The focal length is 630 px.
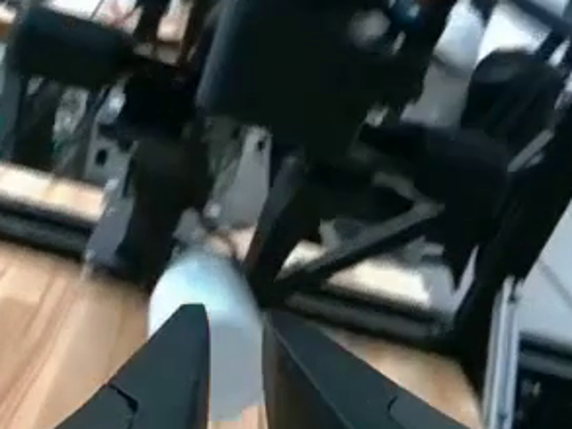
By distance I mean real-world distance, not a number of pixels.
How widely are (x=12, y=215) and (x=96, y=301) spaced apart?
0.530ft

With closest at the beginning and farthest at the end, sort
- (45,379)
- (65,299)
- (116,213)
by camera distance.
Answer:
(45,379) < (65,299) < (116,213)

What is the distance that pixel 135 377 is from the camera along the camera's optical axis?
7.5 centimetres

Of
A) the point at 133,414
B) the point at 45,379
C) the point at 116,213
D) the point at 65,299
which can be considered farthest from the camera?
the point at 116,213

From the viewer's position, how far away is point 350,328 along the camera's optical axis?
2.315 feet

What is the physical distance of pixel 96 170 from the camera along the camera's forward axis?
7.984 feet

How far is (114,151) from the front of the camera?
262.1cm

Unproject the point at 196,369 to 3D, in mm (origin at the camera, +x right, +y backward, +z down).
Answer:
(-12, -80, 20)

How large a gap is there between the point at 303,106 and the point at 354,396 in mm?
141

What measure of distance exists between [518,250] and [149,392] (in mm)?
649

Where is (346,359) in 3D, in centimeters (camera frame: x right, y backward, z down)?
(0.8, -8.5, 1.9)

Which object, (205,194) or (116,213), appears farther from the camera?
(116,213)

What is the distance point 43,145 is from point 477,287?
189.9 cm

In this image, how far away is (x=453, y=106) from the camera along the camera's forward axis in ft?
7.246

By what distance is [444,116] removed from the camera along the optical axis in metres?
2.210

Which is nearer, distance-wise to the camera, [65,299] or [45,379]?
[45,379]

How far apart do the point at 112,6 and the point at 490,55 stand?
1304 mm

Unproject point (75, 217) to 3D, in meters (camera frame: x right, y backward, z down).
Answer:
(-0.246, -0.711, 0.003)

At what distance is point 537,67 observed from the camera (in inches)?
82.90

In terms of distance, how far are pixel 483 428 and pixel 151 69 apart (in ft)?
1.727

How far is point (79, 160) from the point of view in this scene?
2495 mm

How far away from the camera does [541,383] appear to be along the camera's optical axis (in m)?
0.736
